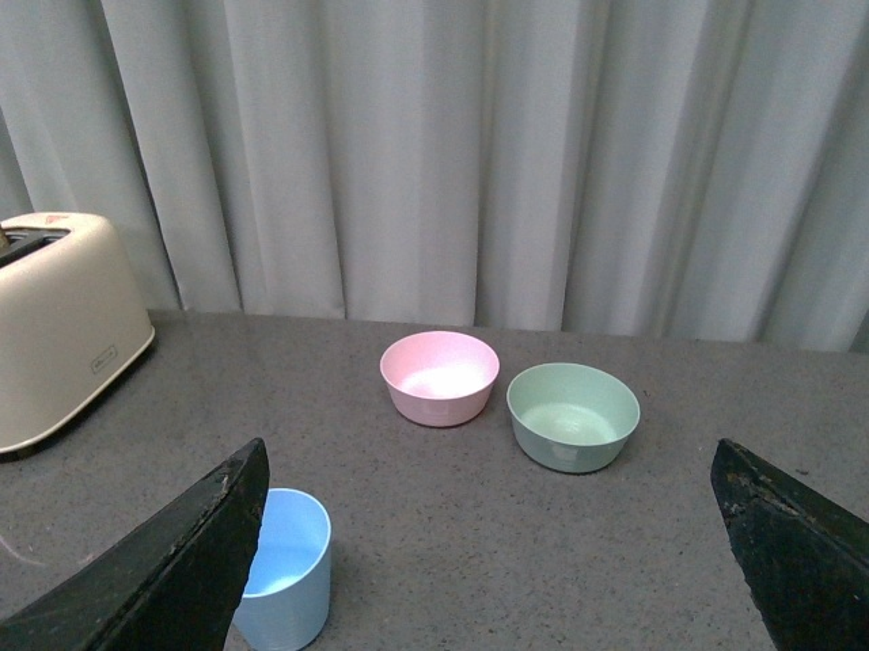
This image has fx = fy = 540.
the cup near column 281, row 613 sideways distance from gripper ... Left: 0.10 metres.
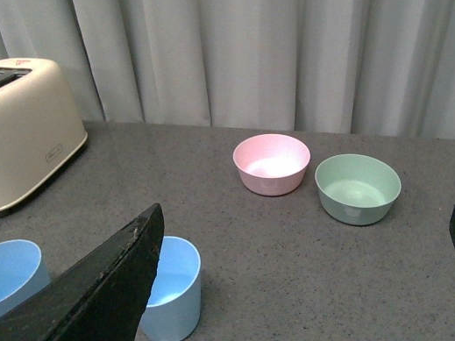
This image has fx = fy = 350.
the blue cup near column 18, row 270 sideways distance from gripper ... Left: 0.27 metres.
